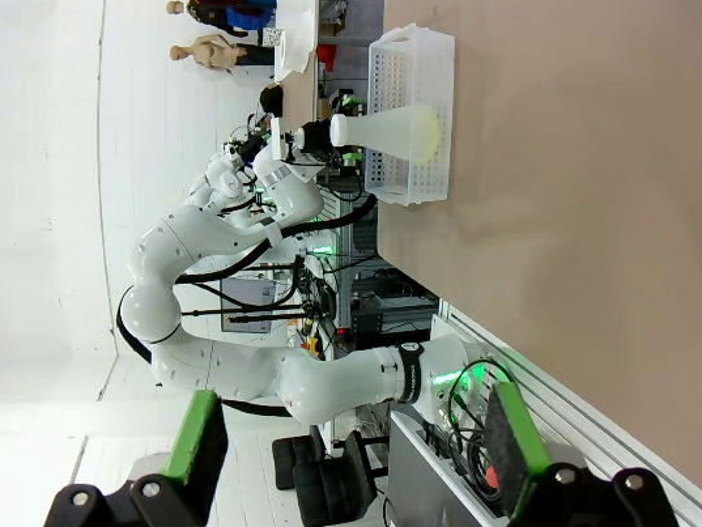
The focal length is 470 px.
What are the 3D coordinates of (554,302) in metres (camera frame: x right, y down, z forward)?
(0.236, 0.044, 0.516)

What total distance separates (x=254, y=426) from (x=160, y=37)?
3.36m

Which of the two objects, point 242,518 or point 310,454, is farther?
point 310,454

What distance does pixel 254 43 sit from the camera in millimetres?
3542

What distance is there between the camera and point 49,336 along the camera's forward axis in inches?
147.14

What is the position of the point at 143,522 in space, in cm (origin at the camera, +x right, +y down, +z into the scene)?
(-4.6, 5.8, 8.9)

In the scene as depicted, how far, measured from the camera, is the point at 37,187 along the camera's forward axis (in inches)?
134.99

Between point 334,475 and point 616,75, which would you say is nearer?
point 616,75

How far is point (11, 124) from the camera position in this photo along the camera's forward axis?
321.7cm

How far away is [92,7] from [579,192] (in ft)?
13.73

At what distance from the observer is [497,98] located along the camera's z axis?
1.964ft

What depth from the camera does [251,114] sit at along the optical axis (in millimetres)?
3693

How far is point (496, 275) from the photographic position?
0.64 m

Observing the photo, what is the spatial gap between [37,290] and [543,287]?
435.0 cm

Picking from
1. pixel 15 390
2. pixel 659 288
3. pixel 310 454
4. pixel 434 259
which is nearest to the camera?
pixel 659 288

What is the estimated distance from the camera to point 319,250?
208.6 centimetres

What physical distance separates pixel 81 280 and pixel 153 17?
235.8 centimetres

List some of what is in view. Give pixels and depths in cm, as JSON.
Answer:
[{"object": "flask", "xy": [408, 130], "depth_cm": 74.5}]
